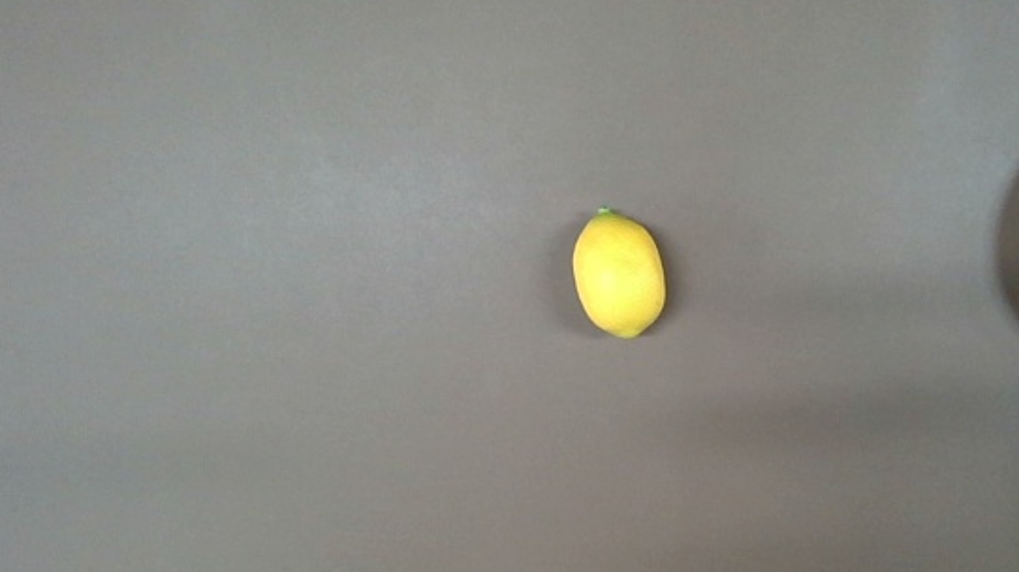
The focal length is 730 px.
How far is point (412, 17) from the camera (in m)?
0.521
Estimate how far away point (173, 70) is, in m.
0.527
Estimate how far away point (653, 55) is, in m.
0.524
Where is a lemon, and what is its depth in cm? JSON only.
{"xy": [615, 256], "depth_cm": 49.5}
